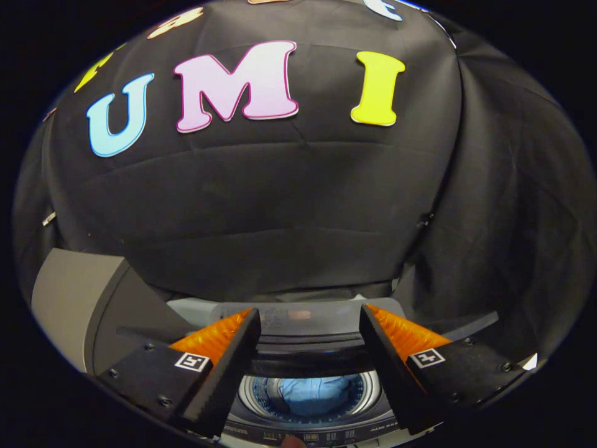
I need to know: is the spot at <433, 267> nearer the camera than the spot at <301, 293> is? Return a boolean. true
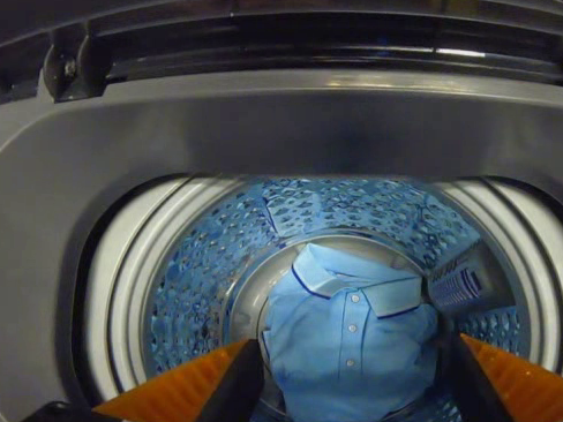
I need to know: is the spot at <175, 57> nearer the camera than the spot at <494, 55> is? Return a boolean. false
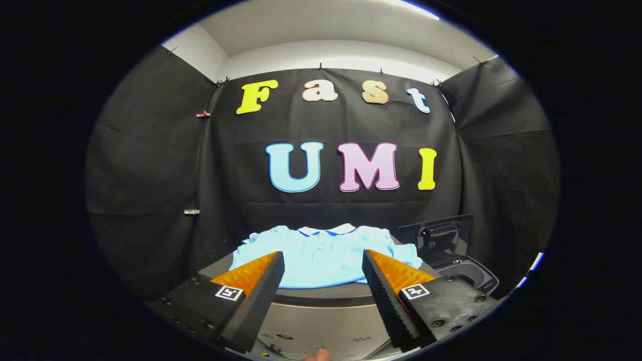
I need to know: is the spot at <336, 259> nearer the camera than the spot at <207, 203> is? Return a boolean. true
